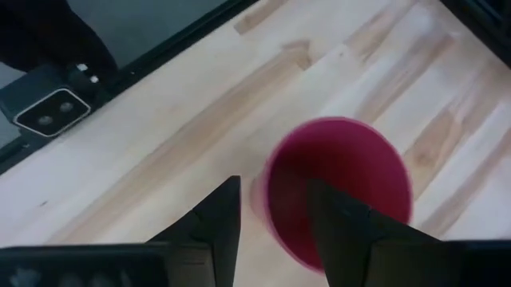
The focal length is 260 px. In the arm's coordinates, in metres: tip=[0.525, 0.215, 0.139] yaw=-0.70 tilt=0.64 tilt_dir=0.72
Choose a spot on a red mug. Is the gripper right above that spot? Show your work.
Red mug: at (334, 151)
Spot straight below the gripper: (248, 202)
Gap right in the picture ≈ 0.050 m
Gap up in the picture ≈ 0.031 m
Picture right, in the arm's axes = (cos(yaw), sin(yaw)) = (cos(-0.70), sin(-0.70)) = (0.765, -0.644)
Picture up, in the arm's axes = (-sin(yaw), cos(yaw)) = (0.644, 0.765)
Move = gap right × picture right + gap up × picture up = 0.050 × (0.765, -0.644) + 0.031 × (0.644, 0.765) = (0.058, -0.008) m
Target = tip + move = (0.525, 0.215) + (0.058, -0.008) = (0.583, 0.207) m
Length of the move = √(0.058² + (-0.008)²) = 0.059 m
Lined up (within 0.02 m)? 0.059 ≥ 0.02, so no
